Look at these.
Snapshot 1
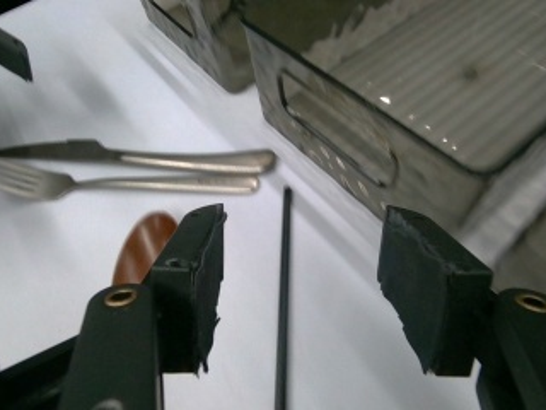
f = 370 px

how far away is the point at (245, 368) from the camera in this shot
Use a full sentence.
The depth of the point at (245, 368) is 17.8 cm.
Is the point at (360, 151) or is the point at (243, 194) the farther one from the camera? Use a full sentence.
Comparing how far the point at (360, 151) and the point at (243, 194) are from the camera, the farther is the point at (243, 194).
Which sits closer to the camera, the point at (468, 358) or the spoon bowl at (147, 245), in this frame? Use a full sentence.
Measured from the camera, the closer of the point at (468, 358) and the spoon bowl at (147, 245) is the point at (468, 358).
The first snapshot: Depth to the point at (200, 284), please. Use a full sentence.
Seen from the camera, the point at (200, 284) lies at a depth of 7.4 cm.
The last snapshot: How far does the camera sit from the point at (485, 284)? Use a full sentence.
The point at (485, 284) lies at roughly 7.0 cm from the camera.
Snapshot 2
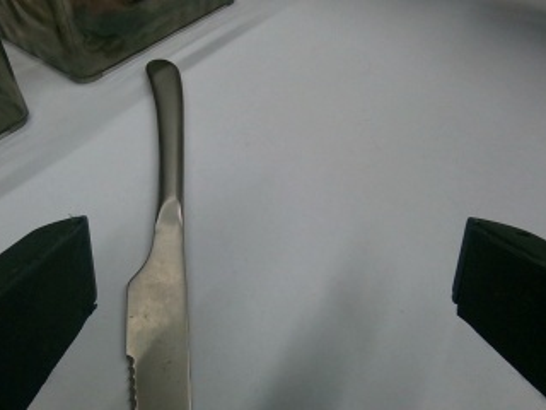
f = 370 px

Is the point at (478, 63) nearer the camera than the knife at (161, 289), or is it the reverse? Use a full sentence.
Of the two, the point at (478, 63) and the knife at (161, 289), the one nearest the camera is the knife at (161, 289).
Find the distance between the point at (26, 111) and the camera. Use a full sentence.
The depth of the point at (26, 111) is 17.1 cm.
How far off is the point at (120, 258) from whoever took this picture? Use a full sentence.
From the viewpoint of this photo, the point at (120, 258) is 13.8 cm away.
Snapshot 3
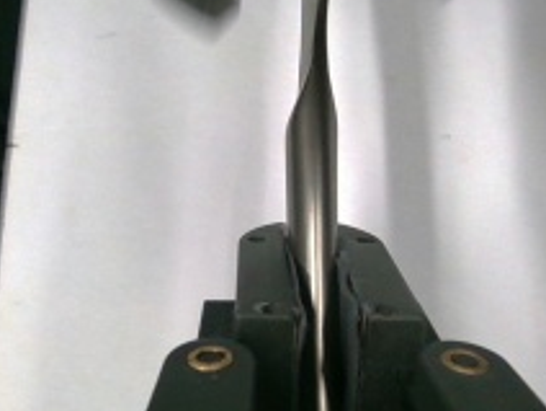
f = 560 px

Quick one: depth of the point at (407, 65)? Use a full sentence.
The camera is separated from the point at (407, 65) by 16.0 cm.
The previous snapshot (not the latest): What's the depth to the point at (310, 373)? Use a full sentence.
The estimated depth of the point at (310, 373) from the camera is 12.5 cm.
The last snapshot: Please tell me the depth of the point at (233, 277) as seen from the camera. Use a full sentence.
The image puts the point at (233, 277) at a depth of 15.2 cm.
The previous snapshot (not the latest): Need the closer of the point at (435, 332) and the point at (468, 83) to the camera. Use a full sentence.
Comparing the point at (435, 332) and the point at (468, 83), the smaller distance from the camera belongs to the point at (435, 332).
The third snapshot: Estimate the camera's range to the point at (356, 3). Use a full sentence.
The estimated depth of the point at (356, 3) from the camera is 16.7 cm.
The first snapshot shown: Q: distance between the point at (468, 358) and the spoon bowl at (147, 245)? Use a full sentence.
The 3D distance between the point at (468, 358) and the spoon bowl at (147, 245) comes to 16.4 cm.
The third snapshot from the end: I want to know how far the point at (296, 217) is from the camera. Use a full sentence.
Measured from the camera, the point at (296, 217) is 21.7 cm away.
